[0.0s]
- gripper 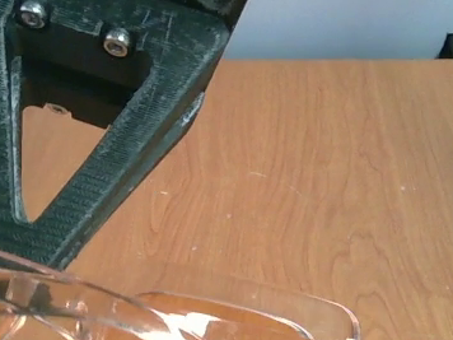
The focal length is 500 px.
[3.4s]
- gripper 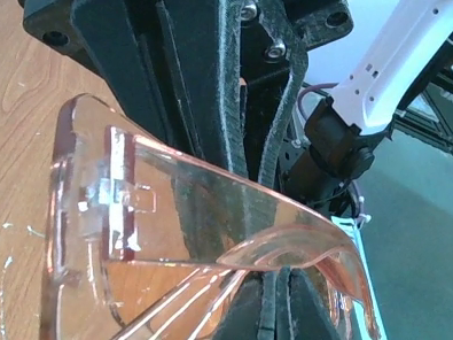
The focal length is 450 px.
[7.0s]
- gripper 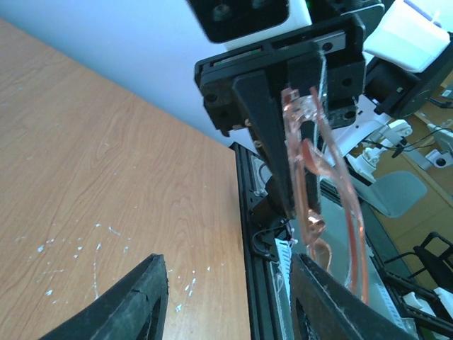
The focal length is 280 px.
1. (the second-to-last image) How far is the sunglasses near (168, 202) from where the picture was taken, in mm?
~81mm
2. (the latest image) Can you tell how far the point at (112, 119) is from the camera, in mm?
~586mm
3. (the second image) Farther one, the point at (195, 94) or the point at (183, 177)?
the point at (195, 94)
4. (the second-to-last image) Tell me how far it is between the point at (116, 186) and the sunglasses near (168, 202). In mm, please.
~11mm
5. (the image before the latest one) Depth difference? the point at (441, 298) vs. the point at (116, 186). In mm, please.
~528mm
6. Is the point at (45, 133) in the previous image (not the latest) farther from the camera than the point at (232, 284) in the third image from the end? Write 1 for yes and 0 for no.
1
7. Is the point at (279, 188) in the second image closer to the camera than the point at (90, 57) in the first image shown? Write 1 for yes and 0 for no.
0
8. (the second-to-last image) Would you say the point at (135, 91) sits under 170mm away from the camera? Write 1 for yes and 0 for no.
1
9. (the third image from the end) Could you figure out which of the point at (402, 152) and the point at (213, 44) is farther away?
the point at (402, 152)
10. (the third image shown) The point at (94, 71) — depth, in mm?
~674mm
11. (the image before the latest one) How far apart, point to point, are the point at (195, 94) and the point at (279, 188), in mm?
~487mm
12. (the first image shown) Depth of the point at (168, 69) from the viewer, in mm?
~119mm
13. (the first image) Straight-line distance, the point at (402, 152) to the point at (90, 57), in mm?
~441mm
